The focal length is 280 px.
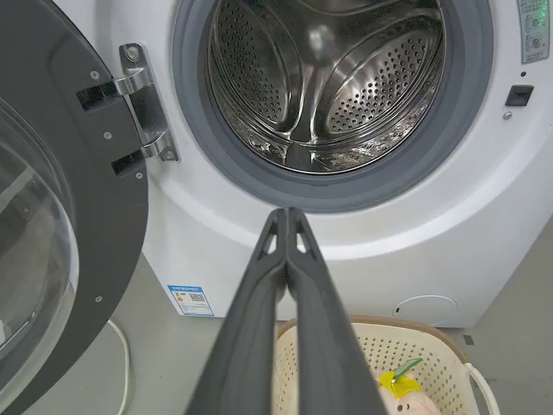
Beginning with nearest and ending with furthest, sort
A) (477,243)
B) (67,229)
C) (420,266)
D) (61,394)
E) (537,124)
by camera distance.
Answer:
(67,229)
(537,124)
(477,243)
(420,266)
(61,394)

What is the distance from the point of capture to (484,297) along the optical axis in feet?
1.522

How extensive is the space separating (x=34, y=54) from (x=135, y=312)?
61.0 centimetres

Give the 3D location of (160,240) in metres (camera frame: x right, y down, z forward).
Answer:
(-0.190, 0.054, 0.473)

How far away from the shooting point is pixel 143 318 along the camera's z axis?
0.675 metres

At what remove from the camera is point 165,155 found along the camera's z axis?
0.380 meters

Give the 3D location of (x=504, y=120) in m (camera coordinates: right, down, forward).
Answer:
(0.255, -0.098, 0.293)

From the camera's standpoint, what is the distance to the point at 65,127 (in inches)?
10.35

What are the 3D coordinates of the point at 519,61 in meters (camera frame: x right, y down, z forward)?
(0.243, -0.147, 0.255)

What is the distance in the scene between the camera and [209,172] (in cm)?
39.8

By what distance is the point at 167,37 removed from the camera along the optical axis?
0.295 meters

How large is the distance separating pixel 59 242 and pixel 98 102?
0.140 meters

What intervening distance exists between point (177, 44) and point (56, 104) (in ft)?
0.422

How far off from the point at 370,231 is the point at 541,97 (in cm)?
25.8

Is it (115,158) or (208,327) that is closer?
(115,158)

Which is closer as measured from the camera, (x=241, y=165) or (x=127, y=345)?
(x=241, y=165)

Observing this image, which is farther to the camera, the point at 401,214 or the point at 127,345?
the point at 127,345

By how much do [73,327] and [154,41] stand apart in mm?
331

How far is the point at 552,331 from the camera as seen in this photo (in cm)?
53.4

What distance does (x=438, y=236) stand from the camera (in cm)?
38.6

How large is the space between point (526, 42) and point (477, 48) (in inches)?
1.90

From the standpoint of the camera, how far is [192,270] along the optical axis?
51.8 cm

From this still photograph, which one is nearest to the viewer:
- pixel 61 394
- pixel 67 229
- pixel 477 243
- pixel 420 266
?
pixel 67 229
